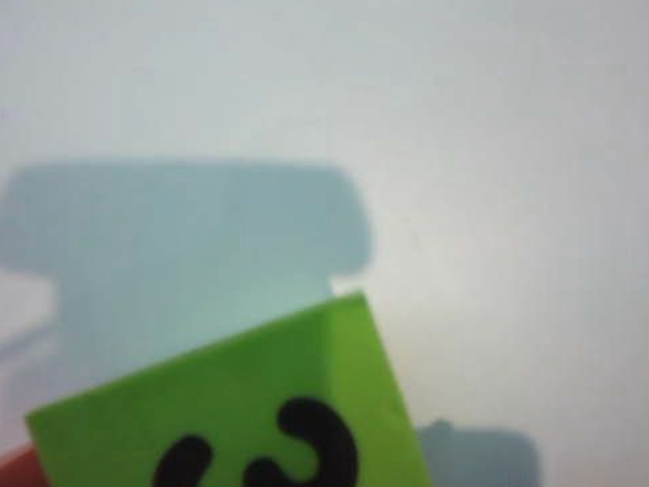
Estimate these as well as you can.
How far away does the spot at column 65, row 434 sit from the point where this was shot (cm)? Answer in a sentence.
The camera sees the spot at column 65, row 434 at a depth of 8.4 cm.
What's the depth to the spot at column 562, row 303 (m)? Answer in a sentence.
Seen from the camera, the spot at column 562, row 303 lies at a depth of 0.137 m.
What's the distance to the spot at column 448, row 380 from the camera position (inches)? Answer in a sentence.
The z-distance from the camera to the spot at column 448, row 380 is 5.4 in.
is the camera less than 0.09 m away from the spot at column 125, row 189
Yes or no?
no
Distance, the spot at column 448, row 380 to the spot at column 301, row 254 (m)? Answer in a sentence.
The straight-line distance between the spot at column 448, row 380 and the spot at column 301, row 254 is 0.044 m.
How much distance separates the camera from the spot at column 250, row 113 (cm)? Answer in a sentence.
The depth of the spot at column 250, row 113 is 13.9 cm.
